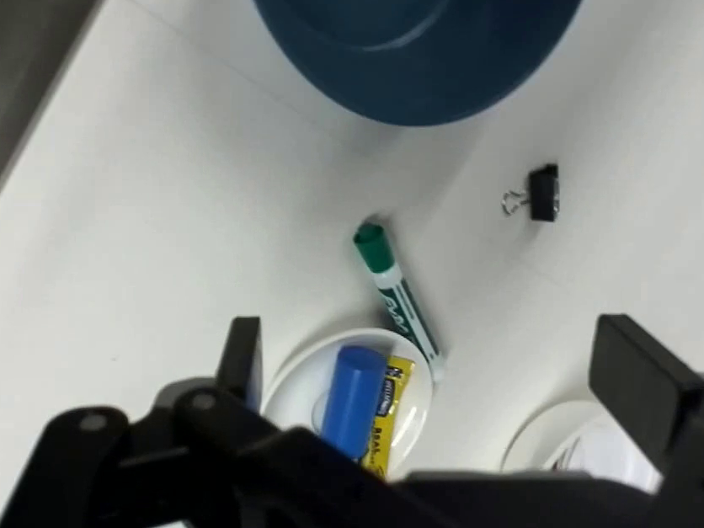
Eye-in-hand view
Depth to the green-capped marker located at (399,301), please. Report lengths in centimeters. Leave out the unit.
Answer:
36.4
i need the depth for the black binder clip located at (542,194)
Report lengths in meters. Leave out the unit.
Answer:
0.393
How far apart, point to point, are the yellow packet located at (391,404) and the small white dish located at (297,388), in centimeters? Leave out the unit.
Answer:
6.3
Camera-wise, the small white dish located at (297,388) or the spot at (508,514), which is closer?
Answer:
spot at (508,514)
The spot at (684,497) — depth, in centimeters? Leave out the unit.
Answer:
8.4
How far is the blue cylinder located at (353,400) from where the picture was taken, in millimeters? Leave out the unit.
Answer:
353
